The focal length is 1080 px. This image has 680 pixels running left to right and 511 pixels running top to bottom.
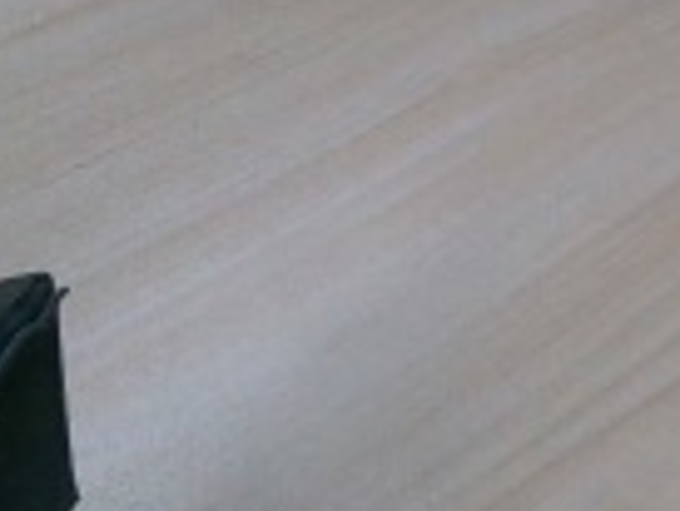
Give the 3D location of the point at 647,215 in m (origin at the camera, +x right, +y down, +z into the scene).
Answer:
(0.054, -0.007, 0.189)

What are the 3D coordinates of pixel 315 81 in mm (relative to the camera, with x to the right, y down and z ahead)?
(-4, -30, 188)

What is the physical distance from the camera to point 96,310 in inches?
6.15

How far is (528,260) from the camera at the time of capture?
0.178 meters

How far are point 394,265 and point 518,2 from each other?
2.72 inches

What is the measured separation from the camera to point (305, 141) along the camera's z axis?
0.592 ft

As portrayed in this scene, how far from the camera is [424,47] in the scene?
0.198 meters

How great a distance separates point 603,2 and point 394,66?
0.167ft

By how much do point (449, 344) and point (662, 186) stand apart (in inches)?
2.20

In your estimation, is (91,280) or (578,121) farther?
(578,121)

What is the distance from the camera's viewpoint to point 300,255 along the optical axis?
168mm

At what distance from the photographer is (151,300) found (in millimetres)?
159

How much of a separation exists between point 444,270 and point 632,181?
4.3 centimetres

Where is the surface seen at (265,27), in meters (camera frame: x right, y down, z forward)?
(-0.013, -0.041, 0.192)

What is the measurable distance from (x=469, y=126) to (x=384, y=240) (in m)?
0.031

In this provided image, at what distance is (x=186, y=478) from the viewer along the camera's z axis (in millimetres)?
146

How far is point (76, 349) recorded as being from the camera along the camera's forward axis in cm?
15.2

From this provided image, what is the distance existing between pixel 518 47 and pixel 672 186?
3.9 centimetres

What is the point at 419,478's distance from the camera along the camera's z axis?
153 mm

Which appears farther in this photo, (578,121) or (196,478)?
(578,121)
